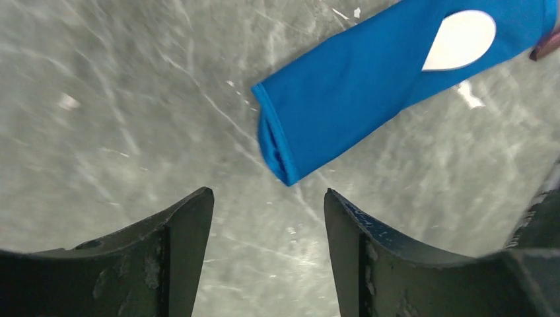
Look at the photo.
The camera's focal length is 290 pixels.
From the hand's current position, the white spoon @ (465, 35) is to the right.
Measured sideways from the fingers, the position of the blue napkin @ (339, 92) is 5.4 centimeters right.
The approach-axis offset between the TCP and the blue napkin @ (339, 92) is 11.2 centimeters.
The approach depth from the fingertips to the white spoon @ (465, 35) is about 15.2 centimeters.
